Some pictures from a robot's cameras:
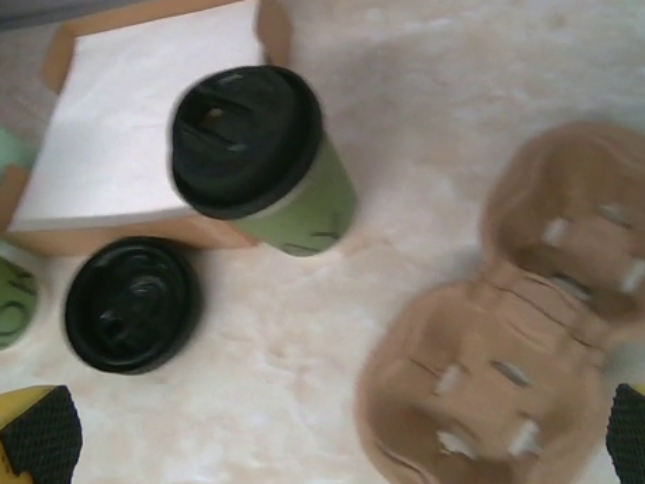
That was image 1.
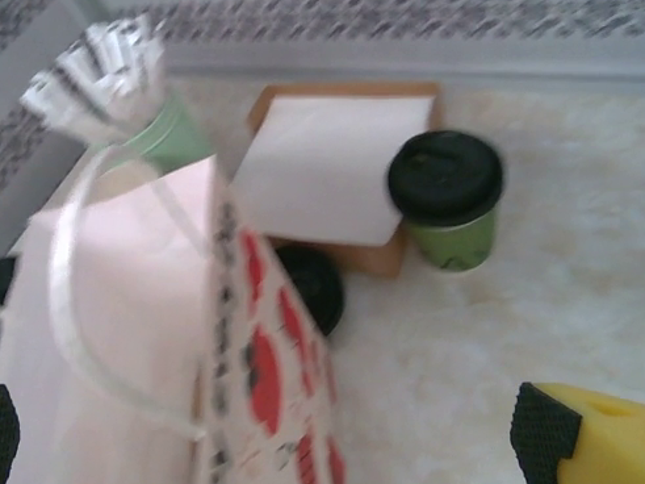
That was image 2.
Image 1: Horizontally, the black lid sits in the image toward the left.
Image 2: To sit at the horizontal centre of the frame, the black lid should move left.
